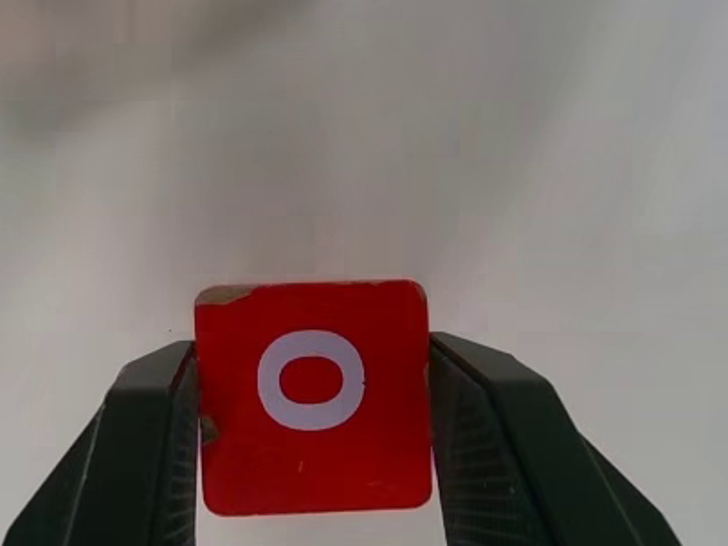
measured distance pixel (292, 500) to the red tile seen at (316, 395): 1.6 cm
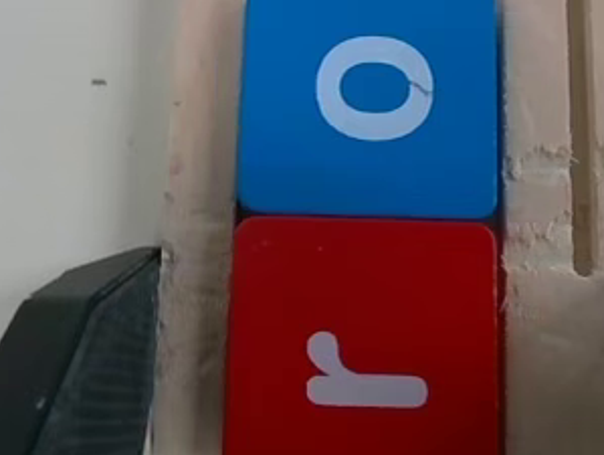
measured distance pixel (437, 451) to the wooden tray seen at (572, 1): 6.1 cm
